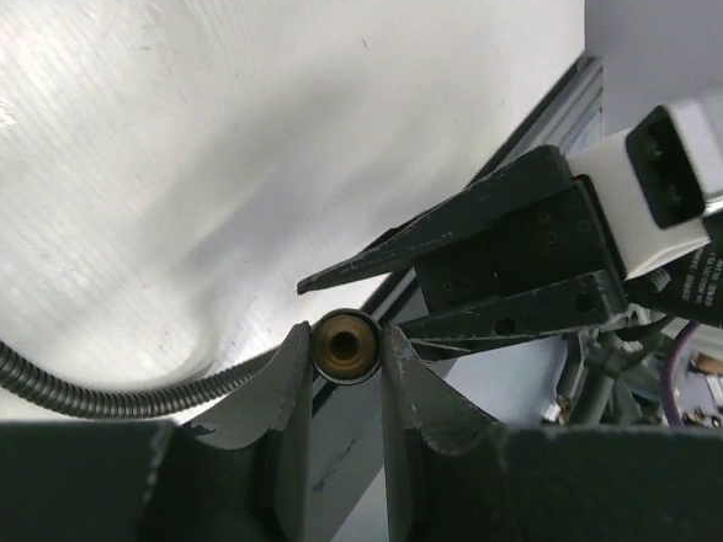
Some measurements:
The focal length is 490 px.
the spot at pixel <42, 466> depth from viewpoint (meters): 0.03
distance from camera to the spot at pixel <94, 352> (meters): 0.23
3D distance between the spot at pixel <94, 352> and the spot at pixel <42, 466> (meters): 0.23
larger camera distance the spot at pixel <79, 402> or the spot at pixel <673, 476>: spot at pixel <79, 402>
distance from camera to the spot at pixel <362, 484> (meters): 0.44
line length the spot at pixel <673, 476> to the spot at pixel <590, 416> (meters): 0.87
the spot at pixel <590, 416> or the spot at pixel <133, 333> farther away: spot at pixel <590, 416>
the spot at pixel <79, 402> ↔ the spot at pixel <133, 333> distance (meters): 0.04
